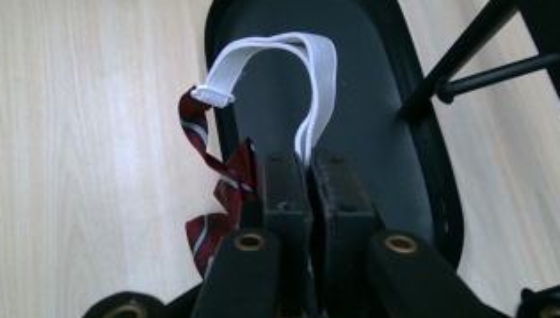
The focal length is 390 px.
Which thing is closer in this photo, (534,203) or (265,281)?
(265,281)

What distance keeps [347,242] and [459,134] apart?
0.27m

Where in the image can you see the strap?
(280, 43)

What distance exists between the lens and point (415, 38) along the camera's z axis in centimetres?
32.6

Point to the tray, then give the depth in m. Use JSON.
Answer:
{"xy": [368, 45], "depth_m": 0.322}

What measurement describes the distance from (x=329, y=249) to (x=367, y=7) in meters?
0.30

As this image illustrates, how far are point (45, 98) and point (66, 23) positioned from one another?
7.2cm

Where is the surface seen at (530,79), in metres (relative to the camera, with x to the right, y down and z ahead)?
(0.202, -0.065, 0.317)

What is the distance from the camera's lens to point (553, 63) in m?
0.12

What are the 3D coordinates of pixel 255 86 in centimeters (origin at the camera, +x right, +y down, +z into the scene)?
(-2.1, -6.0, 31.8)

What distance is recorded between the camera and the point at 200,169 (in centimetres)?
30.8

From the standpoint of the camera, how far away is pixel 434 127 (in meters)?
0.28

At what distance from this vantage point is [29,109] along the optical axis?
0.32 metres

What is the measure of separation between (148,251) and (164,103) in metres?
0.12

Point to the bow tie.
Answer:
(221, 185)

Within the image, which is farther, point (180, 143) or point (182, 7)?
point (182, 7)

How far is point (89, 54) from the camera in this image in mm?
331

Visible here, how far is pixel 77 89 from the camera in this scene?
0.32m

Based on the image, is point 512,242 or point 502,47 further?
point 502,47

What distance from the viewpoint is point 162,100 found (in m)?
0.32
